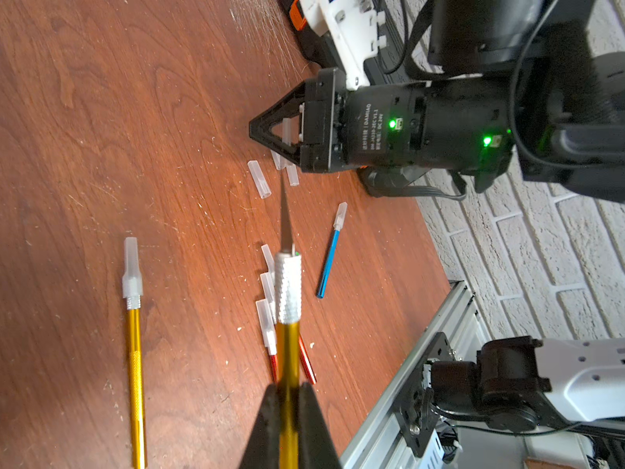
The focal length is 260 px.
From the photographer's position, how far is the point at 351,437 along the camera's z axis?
0.939 feet

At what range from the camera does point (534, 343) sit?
1.056 feet

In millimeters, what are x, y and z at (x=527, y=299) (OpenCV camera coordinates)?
(448, 128, 592)

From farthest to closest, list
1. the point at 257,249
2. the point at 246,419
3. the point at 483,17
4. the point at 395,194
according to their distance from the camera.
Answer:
the point at 395,194, the point at 257,249, the point at 246,419, the point at 483,17

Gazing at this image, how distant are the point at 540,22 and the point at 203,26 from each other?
312mm

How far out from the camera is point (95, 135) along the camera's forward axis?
0.633ft

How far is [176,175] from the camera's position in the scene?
0.229m

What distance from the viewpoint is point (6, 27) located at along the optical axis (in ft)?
0.566

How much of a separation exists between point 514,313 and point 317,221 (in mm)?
539

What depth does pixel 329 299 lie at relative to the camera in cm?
32.1

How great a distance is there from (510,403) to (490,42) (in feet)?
1.084

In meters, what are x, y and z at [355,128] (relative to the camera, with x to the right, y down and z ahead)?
(0.035, -0.083, 0.226)

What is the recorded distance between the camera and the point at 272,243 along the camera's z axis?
11.15 inches

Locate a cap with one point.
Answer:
(287, 131)

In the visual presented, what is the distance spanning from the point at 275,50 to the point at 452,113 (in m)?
0.295

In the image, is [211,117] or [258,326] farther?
[211,117]

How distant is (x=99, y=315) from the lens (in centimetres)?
16.4

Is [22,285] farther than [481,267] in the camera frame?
No
